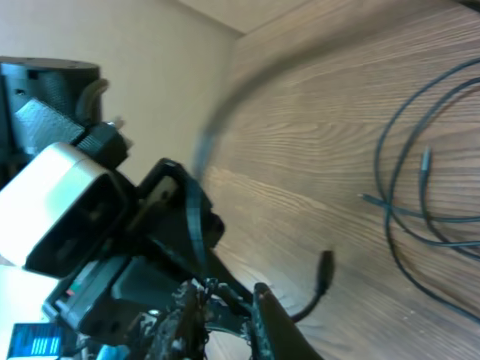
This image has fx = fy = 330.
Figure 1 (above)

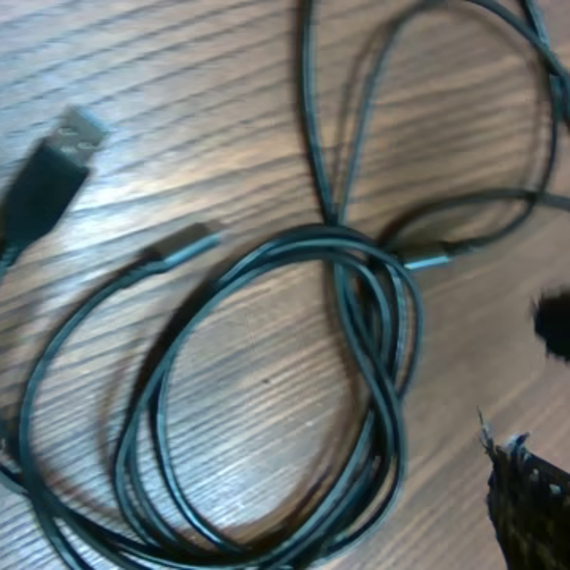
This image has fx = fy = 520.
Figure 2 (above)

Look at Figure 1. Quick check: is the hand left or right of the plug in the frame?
left
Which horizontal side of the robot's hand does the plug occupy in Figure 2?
left
